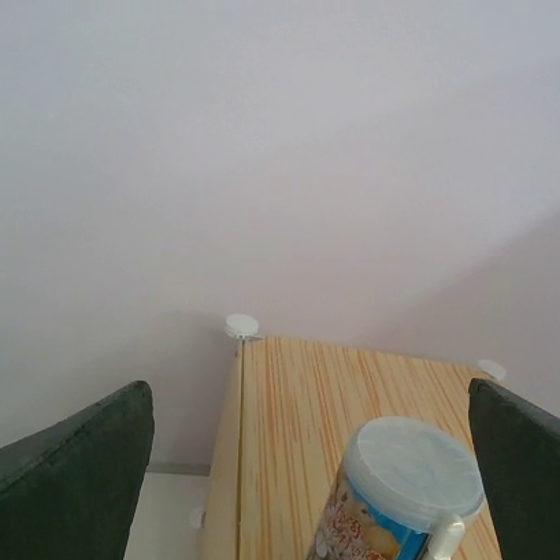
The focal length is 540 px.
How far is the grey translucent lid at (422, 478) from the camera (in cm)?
22.9
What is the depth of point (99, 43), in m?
0.51
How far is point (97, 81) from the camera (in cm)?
52.6
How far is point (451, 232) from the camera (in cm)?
68.5
